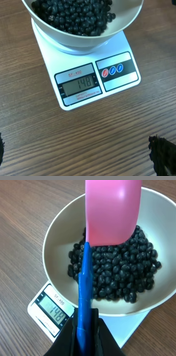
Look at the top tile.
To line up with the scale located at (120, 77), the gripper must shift right.
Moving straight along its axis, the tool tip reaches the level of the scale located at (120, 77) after 7 in.
